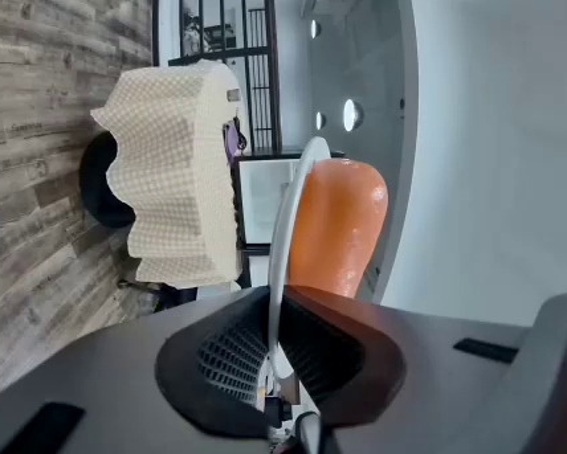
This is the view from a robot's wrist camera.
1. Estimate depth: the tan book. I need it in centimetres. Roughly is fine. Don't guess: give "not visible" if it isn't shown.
not visible
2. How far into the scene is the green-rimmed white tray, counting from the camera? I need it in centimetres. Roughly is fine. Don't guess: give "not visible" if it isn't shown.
not visible
3. Please tell me the depth of the carrot as seen from the camera. I need it in centimetres. Roughly is fine. Don't guess: give "not visible" if it isn't shown.
11cm.
